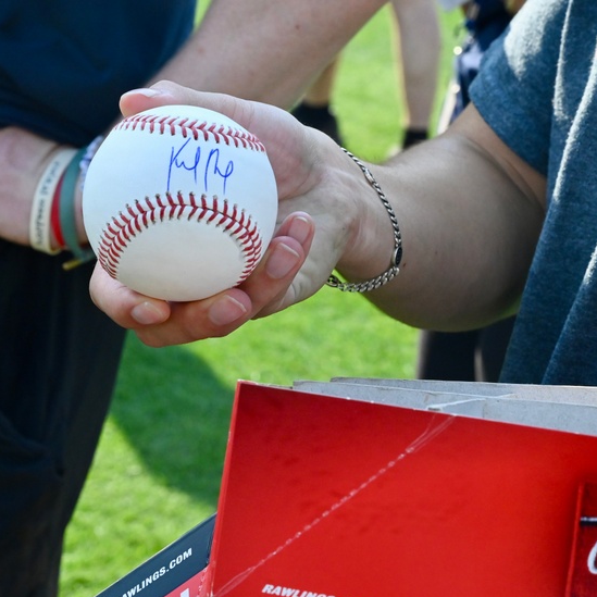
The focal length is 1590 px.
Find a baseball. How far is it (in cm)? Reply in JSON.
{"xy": [179, 203], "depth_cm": 60.5}
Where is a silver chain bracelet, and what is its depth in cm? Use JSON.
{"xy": [396, 241], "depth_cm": 63.8}
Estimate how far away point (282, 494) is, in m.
0.502
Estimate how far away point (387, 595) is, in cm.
50.4
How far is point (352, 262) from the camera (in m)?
0.639
